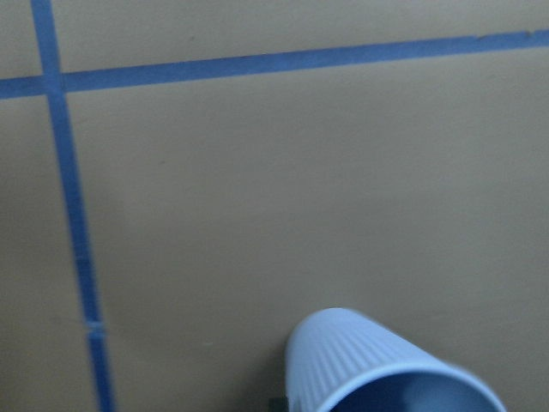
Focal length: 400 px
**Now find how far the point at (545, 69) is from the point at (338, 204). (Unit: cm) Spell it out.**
Fifteen centimetres

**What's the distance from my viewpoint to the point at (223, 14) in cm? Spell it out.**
Twenty-one centimetres

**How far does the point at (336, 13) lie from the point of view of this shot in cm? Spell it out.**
Twenty-two centimetres

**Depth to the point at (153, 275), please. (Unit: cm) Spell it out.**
Twenty-three centimetres

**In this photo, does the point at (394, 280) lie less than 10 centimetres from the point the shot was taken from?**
No

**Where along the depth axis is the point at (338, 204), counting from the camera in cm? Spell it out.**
Twenty-three centimetres

